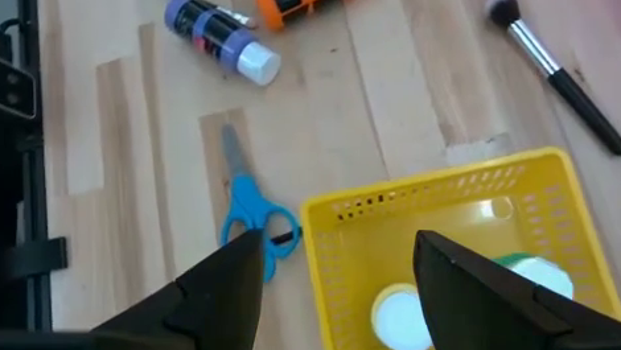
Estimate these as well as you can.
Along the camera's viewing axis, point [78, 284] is 13 inches out.
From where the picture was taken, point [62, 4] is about 15 inches away.
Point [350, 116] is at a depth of 13 inches.
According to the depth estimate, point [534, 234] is 11 inches from the camera.
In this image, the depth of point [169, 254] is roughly 13 inches.
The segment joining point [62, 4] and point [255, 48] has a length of 8 inches.
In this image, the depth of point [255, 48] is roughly 13 inches.
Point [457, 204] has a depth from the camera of 12 inches.
